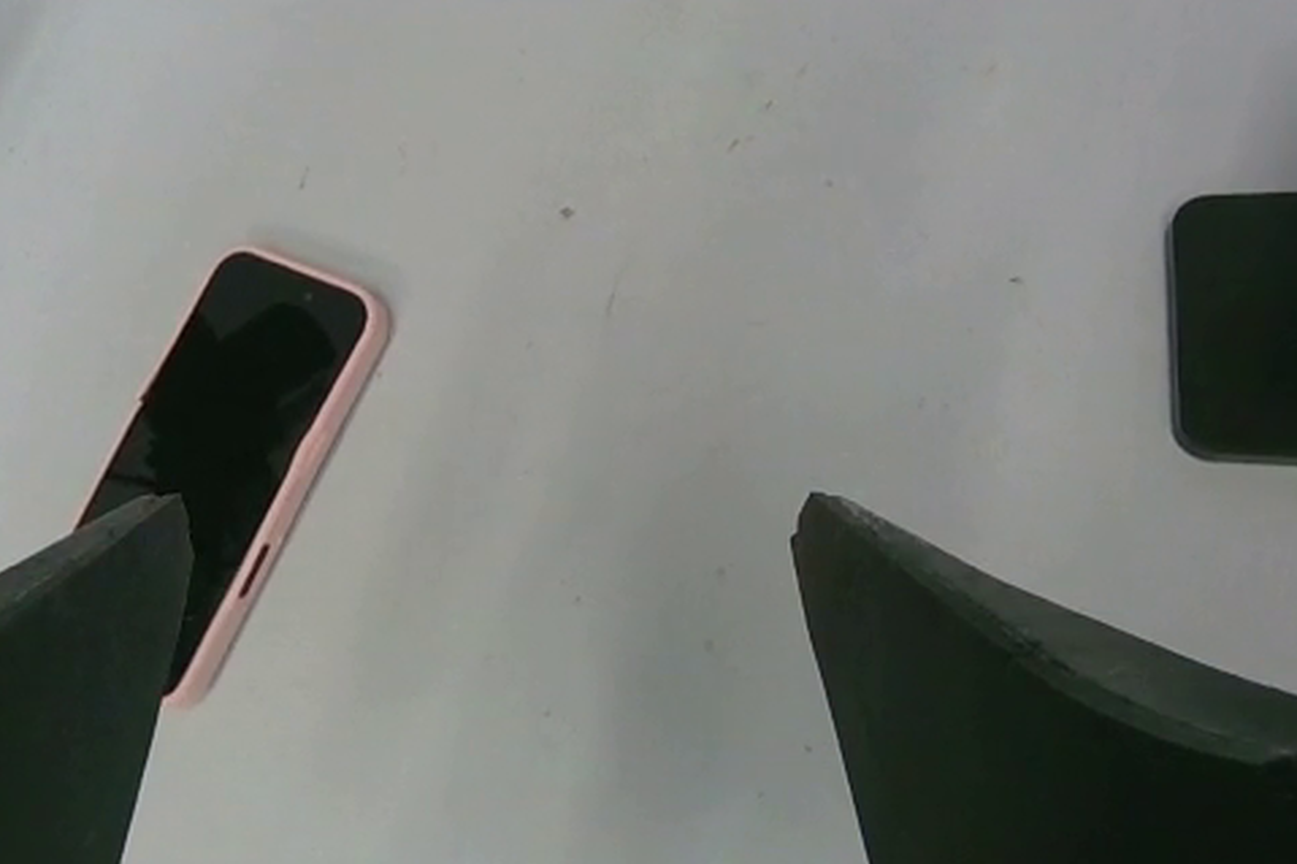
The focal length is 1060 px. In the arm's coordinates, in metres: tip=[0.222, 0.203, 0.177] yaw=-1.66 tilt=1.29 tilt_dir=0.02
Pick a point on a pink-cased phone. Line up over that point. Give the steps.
Pink-cased phone: pixel (307, 461)
Going straight down, the gripper lands at: (712, 666)
Error right in the image: about -0.123 m
Error up in the image: about 0.069 m
Image right, in the arm's axes = (cos(yaw), sin(yaw)) = (cos(-1.66), sin(-1.66)) = (-0.089, -0.996)
Image up, in the arm's axes = (-sin(yaw), cos(yaw)) = (0.996, -0.089)
Move = error right * image right + error up * image up = -0.123 * (-0.089, -0.996) + 0.069 * (0.996, -0.089) = (0.080, 0.116) m
New position = tip + move = (0.222, 0.203) + (0.080, 0.116) = (0.302, 0.319) m
Length of the move = sqrt(0.080^2 + 0.116^2) = 0.141 m
Lined up before the move (within 0.02 m)? 0.141 >= 0.02, so no
